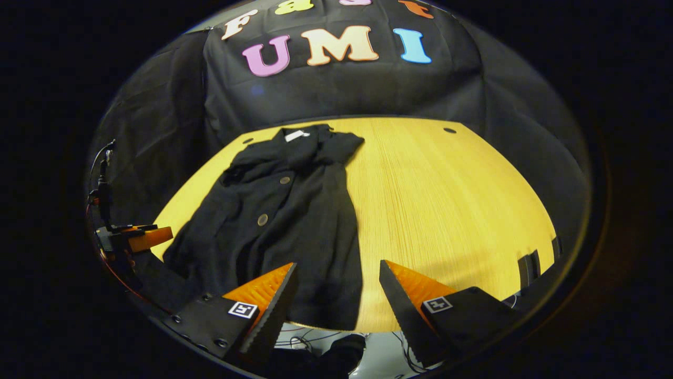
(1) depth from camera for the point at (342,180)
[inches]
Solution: 11.8
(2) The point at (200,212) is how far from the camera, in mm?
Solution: 282
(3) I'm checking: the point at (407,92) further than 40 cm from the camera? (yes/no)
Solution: Yes
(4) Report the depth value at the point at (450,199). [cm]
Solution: 24.1
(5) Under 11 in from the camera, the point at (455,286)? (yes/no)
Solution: Yes
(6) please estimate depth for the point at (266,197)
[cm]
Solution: 29.4
